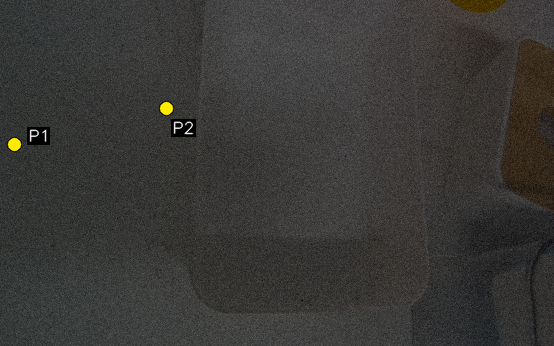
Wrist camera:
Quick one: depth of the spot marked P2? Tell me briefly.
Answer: It's about 250 mm away.
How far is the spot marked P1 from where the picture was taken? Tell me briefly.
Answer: I'd say 232 mm.
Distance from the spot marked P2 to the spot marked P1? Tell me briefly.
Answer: Estimated: 86 mm.
